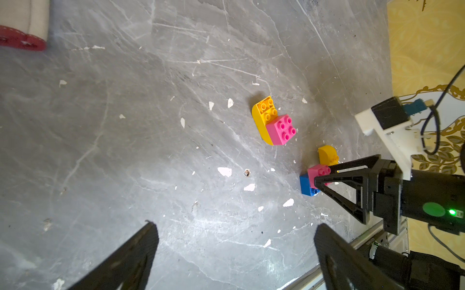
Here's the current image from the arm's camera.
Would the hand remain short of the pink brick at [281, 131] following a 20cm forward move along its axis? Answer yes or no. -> No
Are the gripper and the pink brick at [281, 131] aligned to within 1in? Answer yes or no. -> No
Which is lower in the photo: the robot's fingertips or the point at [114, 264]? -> The point at [114, 264]
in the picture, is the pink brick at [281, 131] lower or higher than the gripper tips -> Higher
